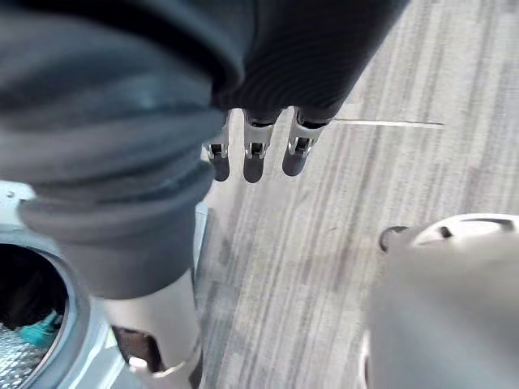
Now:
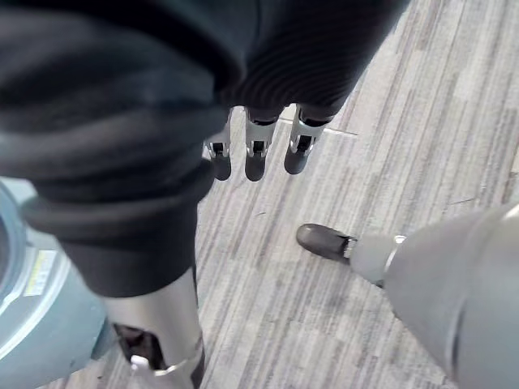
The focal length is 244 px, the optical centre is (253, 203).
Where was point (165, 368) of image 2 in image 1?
on the gripper
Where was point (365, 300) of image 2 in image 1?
hidden
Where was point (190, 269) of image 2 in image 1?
on the gripper
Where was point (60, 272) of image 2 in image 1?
hidden
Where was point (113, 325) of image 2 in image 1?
on the gripper
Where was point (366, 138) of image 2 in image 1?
[456, 127]
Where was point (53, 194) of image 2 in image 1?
on the gripper
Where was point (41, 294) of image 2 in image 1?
hidden
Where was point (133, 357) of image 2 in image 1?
on the gripper
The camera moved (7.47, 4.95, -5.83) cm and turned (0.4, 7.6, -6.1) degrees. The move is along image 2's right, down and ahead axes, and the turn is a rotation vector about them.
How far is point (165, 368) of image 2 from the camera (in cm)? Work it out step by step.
In image 1: it moves with the camera, so can't triangulate
Depth by eye ≈ 6.4 cm
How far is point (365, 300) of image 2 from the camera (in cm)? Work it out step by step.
In image 1: hidden, so can't triangulate
Depth by eye ≈ 53.4 cm
